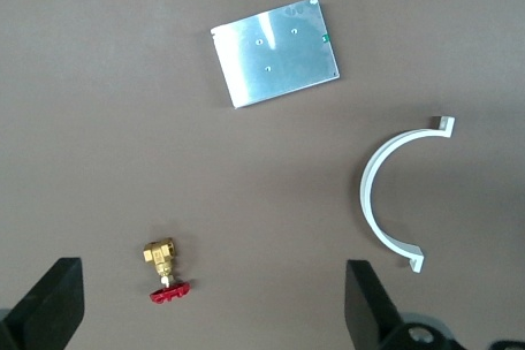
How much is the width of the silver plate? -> 12.9 centimetres
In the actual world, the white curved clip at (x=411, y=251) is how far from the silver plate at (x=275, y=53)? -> 30.0 centimetres
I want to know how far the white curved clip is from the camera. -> 55.6 centimetres
